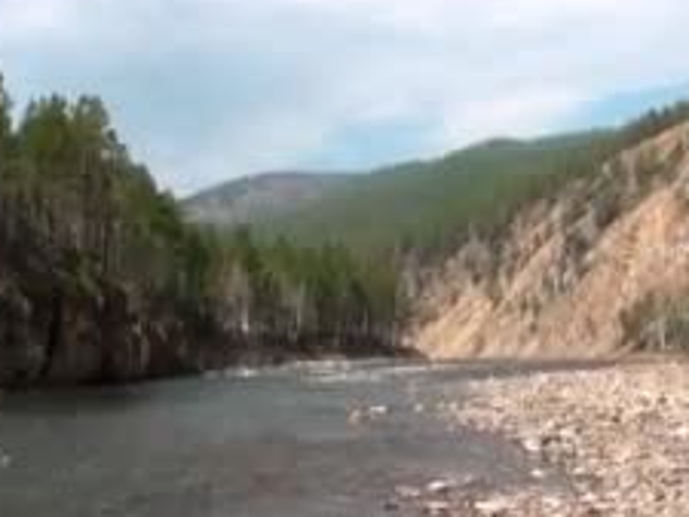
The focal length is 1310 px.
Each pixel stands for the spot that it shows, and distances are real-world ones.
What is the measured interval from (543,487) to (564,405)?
892 inches

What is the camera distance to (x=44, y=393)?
230ft

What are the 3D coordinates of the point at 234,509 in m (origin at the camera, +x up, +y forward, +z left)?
(-4.43, 23.14, 1.93)

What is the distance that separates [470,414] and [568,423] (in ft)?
24.7

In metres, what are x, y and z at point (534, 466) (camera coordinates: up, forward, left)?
(-4.39, 27.42, -4.00)

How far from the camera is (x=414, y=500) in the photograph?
23.0m

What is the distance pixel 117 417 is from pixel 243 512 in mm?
27237

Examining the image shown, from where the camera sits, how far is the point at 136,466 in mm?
30739

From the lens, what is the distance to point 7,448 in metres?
35.6

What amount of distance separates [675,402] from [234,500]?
77.5 feet

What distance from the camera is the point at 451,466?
93.1ft

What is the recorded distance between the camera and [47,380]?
7850 centimetres

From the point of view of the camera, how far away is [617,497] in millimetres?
21447

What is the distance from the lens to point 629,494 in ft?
71.0

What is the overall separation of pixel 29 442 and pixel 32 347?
133ft

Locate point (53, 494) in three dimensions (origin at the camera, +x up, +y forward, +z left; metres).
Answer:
(-4.58, 25.61, 5.63)

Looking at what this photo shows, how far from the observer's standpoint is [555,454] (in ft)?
96.2
